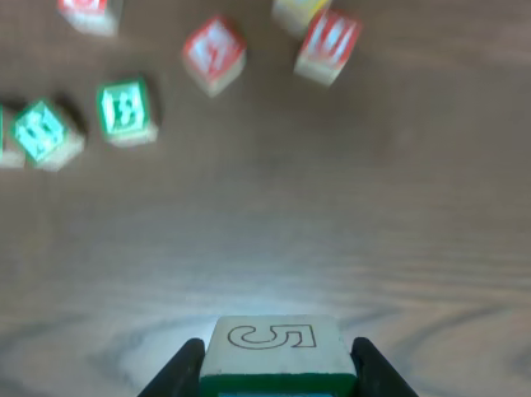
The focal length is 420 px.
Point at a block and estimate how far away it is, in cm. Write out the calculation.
Position in the image: (276, 372)
Endpoints: (200, 381), (355, 381)
Span in pixels = 355 - 200 = 155 px
Real span ≈ 2.8 cm
Distance = focal length · real span / span in pixels = 420 · 2.8 / 155 = 7.6 cm
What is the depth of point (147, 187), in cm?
29.3
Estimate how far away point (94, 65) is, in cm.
29.1
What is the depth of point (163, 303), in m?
0.294
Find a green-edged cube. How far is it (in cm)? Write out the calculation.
Position in the image: (47, 135)
Endpoints: (27, 109), (68, 161)
Span in pixels = √((68 - 27)² + (161 - 109)²) = 66 px
Real span ≈ 4.1 cm
Distance = focal length · real span / span in pixels = 420 · 4.1 / 66 = 26.1 cm
